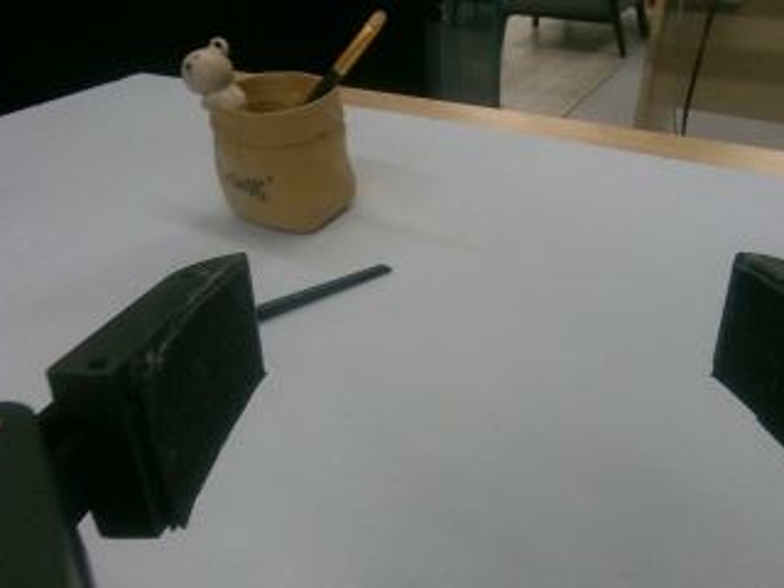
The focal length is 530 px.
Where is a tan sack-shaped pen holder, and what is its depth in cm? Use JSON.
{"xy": [280, 138], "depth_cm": 29.1}
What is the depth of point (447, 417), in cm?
21.5
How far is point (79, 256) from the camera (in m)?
0.321
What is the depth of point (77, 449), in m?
0.063
